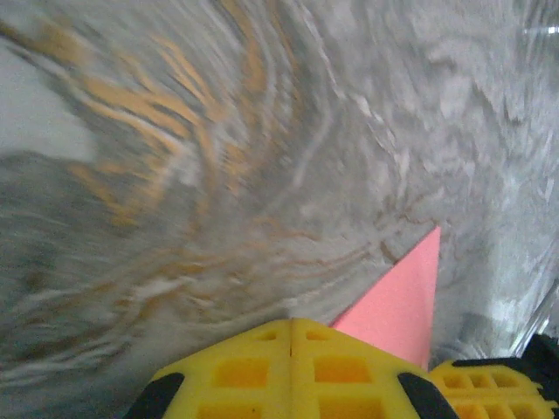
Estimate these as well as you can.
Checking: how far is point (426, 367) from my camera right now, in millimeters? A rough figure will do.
190 millimetres
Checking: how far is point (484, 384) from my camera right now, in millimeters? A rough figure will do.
172 millimetres
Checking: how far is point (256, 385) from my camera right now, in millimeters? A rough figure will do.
72 millimetres
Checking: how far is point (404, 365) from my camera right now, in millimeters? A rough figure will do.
66 millimetres
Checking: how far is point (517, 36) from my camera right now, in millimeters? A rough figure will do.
149 millimetres
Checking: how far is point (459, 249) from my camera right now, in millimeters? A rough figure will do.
174 millimetres
